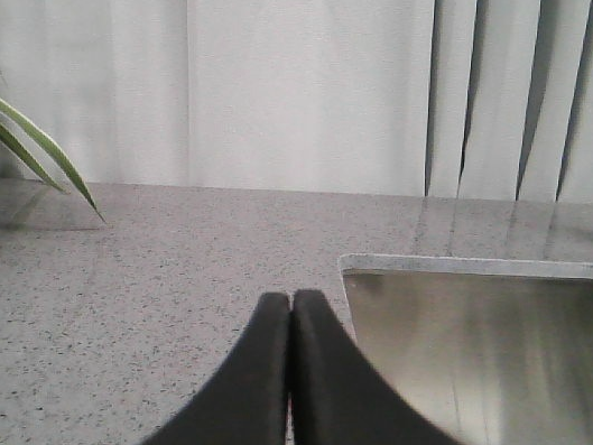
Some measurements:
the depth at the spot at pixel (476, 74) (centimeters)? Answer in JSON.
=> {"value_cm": 61.4}
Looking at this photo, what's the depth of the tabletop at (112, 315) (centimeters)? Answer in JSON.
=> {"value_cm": 37.2}
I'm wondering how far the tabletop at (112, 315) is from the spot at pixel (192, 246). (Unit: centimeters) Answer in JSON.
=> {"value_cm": 12.2}
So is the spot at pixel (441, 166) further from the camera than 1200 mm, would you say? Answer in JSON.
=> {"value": false}
